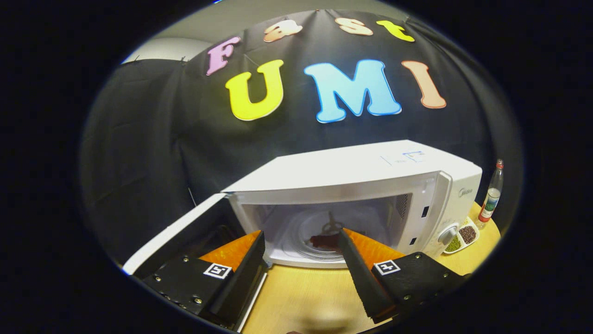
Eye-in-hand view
Looking at this photo, would you say the spot at 294,196 is nearer to the camera than the spot at 203,94?
Answer:
Yep
Locate a white microwave with one point.
Answer:
362,185
